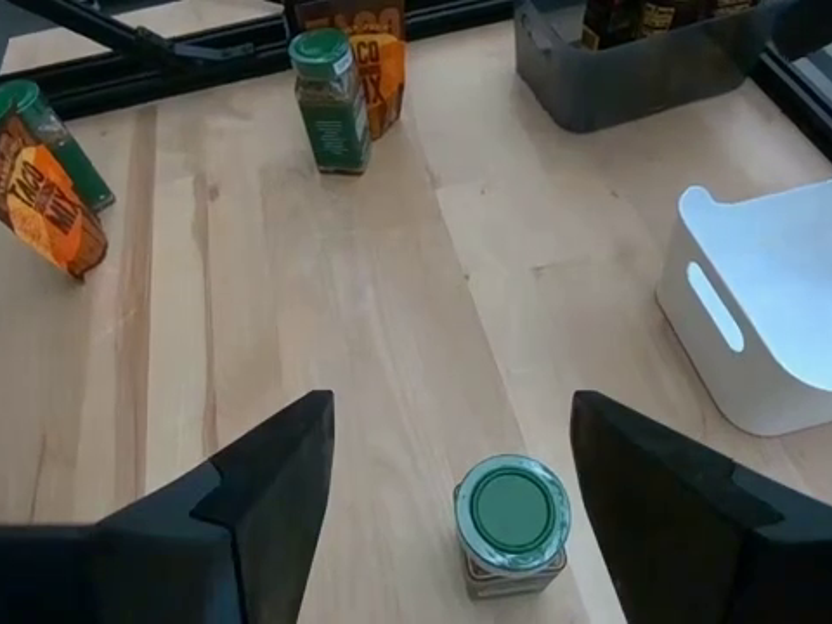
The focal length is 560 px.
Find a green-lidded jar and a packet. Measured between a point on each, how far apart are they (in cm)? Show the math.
Green-lidded jar: at (330, 89), depth ~ 40.8 cm
Packet: at (21, 182), depth ~ 38.9 cm
Difference across the image ~ 22.6 cm
Depth difference = 40.8 - 38.9 = 1.9 cm
Distance = sqrt(difference across the image**2 + depth difference**2) = sqrt(22.6**2 + 1.9**2) = 22.7 cm
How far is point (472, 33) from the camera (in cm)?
57.1
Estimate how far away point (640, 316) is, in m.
0.38
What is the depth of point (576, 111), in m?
0.46
